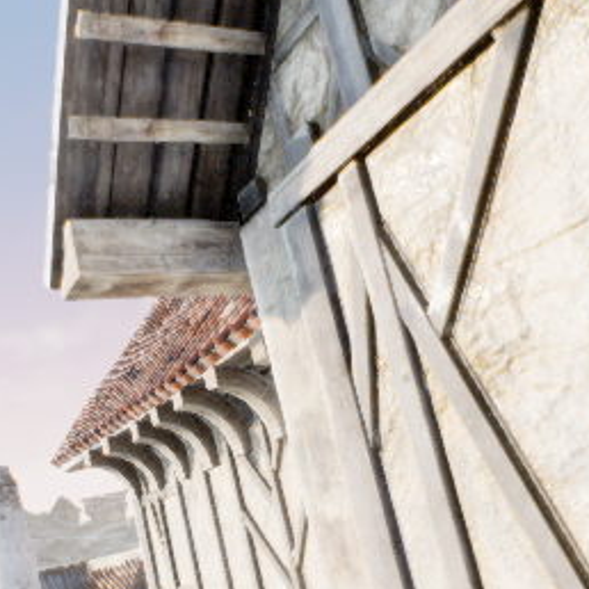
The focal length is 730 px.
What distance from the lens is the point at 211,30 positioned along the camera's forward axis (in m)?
3.05

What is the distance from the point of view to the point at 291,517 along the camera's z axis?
477cm

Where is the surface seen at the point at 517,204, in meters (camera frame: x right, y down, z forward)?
(0.54, -0.20, 2.02)

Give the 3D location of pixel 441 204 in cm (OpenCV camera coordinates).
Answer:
(39, -23, 222)

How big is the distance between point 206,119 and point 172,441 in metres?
3.41

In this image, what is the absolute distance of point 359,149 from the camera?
241 cm

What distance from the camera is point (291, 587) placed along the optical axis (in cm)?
471

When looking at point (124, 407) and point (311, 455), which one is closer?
point (311, 455)

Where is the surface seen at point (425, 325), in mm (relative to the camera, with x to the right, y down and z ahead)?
(361, 108, 2209)

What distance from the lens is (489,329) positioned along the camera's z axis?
6.80 feet

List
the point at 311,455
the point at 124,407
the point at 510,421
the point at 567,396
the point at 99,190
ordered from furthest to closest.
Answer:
the point at 124,407
the point at 99,190
the point at 311,455
the point at 510,421
the point at 567,396

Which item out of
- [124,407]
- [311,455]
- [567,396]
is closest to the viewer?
[567,396]

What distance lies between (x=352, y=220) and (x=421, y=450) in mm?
758

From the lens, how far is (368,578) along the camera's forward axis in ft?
7.78

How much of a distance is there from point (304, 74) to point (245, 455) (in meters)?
2.92

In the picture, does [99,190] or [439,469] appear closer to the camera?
[439,469]

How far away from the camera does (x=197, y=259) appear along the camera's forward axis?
317cm

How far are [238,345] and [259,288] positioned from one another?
168 centimetres

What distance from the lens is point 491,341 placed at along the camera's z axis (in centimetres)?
206

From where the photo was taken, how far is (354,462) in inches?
95.8

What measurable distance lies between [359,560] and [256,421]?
260 cm

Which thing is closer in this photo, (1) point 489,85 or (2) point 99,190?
(1) point 489,85

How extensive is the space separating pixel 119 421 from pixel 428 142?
433cm
